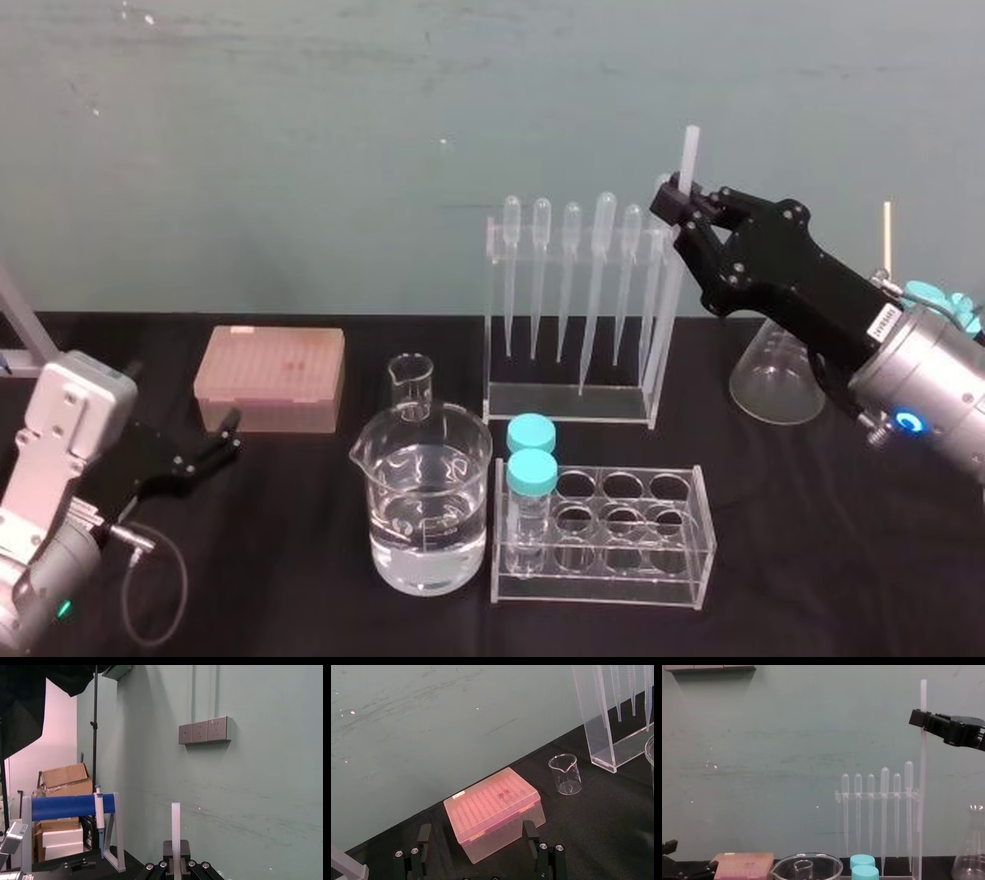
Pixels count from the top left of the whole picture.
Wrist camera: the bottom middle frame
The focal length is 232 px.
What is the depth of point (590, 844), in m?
0.248
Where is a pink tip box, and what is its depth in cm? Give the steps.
Pixel: (494, 810)
Edges: (455, 834), (536, 791)
Size in pixels = √((536 − 455)² + (834 − 791)²) = 92 px
Physical size ≈ 11.4 cm
Distance = focal length × physical size / size in pixels = 232 × 11.4 / 92 = 28.7 cm
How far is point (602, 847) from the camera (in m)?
0.238
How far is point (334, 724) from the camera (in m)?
0.571
